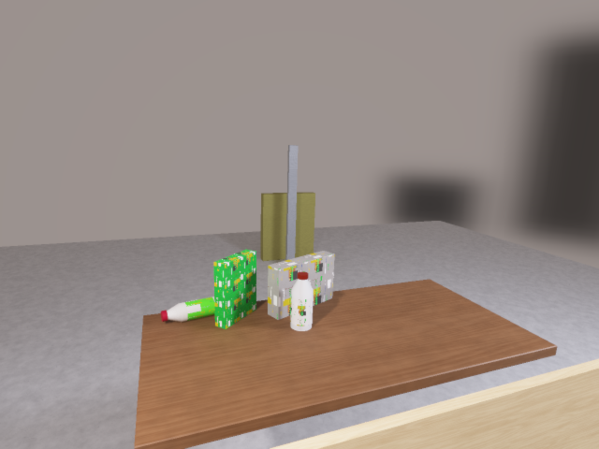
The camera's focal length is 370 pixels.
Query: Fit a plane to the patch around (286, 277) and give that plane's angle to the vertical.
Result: 0 deg.
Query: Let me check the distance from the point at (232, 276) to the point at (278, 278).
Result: 12.9 cm.
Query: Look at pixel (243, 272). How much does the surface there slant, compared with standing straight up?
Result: 0 deg.
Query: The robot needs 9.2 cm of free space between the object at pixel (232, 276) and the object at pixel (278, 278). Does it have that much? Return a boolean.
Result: False
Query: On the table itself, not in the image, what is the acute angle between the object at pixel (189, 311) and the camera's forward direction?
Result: 59 deg.
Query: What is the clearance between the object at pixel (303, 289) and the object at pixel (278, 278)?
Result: 3.7 cm.
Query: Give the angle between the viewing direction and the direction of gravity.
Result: 77 deg.
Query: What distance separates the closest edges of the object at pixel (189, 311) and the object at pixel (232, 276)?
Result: 2.4 cm.
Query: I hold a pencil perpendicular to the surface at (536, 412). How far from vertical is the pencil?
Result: 90 deg.
